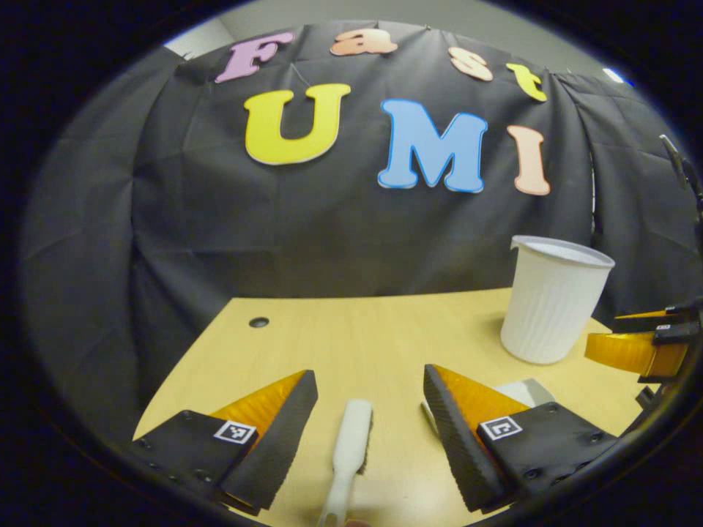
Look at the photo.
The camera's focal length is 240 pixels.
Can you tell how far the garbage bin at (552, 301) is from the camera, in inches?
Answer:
About 12.5 in.
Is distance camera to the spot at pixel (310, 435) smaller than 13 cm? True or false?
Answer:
False.
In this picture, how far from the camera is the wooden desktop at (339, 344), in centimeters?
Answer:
About 51.4 cm.
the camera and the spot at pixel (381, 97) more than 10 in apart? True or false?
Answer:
True.
